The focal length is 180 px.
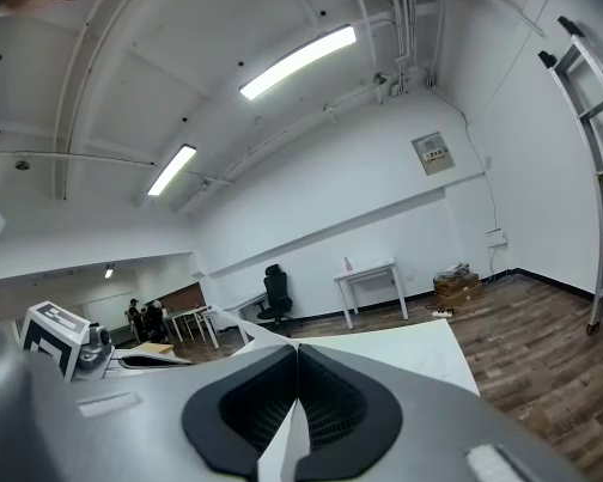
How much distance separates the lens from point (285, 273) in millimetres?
2823

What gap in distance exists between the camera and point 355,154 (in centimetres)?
225.7

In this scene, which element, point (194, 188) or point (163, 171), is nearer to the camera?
point (163, 171)

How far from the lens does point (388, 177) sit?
6.922 feet

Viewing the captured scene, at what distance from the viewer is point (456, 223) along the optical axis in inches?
71.20

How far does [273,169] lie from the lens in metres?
2.789

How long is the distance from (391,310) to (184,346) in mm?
3951

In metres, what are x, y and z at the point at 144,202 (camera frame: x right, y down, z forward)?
(-2.796, -0.739, 2.621)

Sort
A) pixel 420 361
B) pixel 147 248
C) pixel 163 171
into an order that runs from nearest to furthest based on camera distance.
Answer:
pixel 420 361
pixel 163 171
pixel 147 248

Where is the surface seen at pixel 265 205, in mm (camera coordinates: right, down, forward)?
(-589, -587, 2889)

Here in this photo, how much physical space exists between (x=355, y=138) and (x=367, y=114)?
1.303 ft

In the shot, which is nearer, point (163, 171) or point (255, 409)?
point (255, 409)

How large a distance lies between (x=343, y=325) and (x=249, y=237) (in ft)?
6.807

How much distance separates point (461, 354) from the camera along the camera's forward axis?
266 millimetres

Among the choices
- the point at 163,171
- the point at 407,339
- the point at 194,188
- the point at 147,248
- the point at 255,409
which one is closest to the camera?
the point at 255,409

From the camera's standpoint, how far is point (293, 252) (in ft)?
9.213

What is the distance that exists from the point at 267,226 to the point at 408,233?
2.069m

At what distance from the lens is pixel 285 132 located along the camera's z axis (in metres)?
2.262

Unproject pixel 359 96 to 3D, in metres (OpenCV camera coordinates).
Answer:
(0.746, -1.913, 1.991)

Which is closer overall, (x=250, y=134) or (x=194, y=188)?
(x=250, y=134)

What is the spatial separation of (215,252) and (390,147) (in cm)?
349.8

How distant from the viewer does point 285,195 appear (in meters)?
2.723

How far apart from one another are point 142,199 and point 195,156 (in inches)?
53.23
